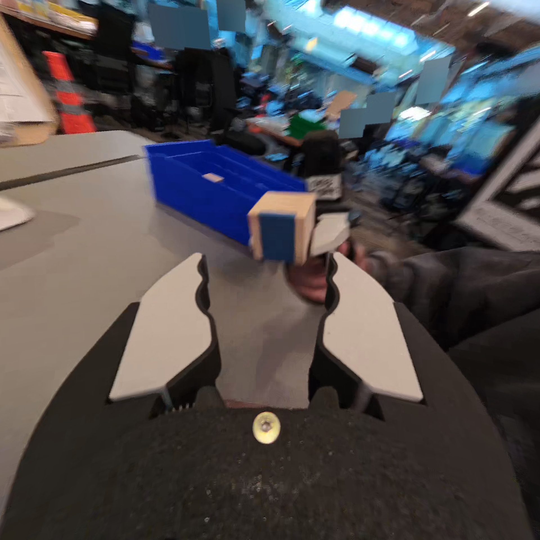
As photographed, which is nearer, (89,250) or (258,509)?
(258,509)

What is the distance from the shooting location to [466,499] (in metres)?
0.042

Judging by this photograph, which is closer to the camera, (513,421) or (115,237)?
(513,421)

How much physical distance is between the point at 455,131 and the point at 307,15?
3.814 metres

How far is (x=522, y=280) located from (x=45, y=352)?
55.8 centimetres

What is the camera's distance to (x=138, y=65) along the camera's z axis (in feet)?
15.000

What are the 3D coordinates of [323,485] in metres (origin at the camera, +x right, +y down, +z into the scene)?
(0.010, 0.039, 0.041)

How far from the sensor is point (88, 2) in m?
3.882

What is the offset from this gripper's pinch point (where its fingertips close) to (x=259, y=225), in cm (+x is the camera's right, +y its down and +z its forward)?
(-0.6, -2.1, 1.3)

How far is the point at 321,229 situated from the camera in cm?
18.2

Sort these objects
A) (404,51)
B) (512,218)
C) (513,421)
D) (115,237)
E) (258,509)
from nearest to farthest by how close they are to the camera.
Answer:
(258,509) < (513,421) < (115,237) < (512,218) < (404,51)

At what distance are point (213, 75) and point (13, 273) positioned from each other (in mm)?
2159

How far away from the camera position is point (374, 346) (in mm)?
71

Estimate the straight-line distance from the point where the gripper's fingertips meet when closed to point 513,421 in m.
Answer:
0.309

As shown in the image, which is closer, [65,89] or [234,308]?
[234,308]

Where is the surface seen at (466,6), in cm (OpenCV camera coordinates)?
(348.3, -466.8, 401.1)

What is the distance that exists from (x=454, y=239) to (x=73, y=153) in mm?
3293

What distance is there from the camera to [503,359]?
269 millimetres

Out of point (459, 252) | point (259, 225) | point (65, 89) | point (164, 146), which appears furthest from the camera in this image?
point (65, 89)

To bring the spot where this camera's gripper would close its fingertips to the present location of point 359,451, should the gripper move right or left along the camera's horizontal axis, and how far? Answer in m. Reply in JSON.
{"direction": "right", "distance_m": 0.019}

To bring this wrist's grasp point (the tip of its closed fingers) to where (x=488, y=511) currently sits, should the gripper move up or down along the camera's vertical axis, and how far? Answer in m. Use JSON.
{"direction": "down", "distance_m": 0.053}

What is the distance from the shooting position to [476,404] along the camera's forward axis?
5.7 centimetres

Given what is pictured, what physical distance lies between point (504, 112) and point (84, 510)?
310.6 cm

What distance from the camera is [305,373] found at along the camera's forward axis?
0.283m

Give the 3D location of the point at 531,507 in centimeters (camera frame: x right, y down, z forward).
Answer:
(22.0, 20.0, 19.1)

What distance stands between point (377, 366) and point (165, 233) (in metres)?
0.417

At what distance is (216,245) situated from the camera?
425 mm
